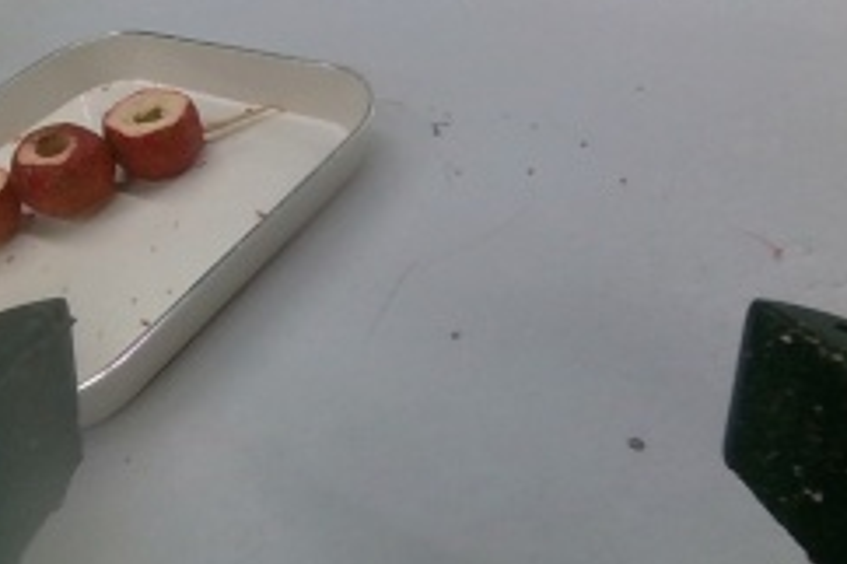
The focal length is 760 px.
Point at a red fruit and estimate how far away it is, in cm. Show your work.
Location: (155, 127)
Endpoints: (118, 153), (196, 114)
Span in the image = sqrt((196 - 118)**2 + (153 - 114)**2) = 87 px
Actual span ~ 2.7 cm
Depth = focal length * actual span / span in the image = 760 * 2.7 / 87 = 23.6 cm
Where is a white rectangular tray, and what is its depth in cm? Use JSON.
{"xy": [148, 264], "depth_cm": 21.2}
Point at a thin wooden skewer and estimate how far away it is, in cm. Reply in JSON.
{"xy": [215, 131], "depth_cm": 25.7}
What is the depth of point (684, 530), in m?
0.133
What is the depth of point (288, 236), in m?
0.207
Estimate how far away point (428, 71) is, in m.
0.266
